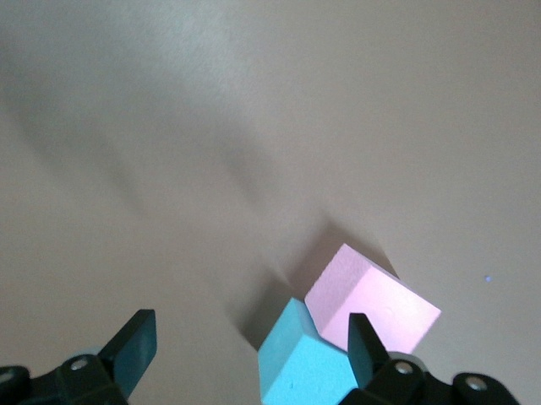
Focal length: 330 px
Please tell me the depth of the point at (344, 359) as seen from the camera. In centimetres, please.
22.3 centimetres
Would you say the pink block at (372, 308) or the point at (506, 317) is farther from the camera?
The point at (506, 317)
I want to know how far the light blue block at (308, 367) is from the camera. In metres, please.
0.222 metres
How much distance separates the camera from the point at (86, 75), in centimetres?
24.5 centimetres
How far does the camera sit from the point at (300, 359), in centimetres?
22.1 centimetres
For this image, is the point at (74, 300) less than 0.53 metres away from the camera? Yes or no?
Yes
